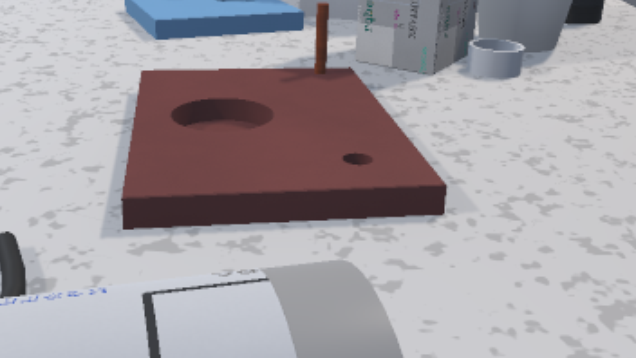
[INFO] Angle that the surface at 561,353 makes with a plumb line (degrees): 90
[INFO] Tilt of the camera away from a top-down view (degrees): 66
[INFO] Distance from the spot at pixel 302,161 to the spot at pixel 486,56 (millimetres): 200
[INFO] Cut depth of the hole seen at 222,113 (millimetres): 11
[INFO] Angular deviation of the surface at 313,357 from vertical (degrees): 63
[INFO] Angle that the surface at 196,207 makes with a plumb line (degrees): 0
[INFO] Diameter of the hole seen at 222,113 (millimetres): 46
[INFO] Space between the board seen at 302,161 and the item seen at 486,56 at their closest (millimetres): 84
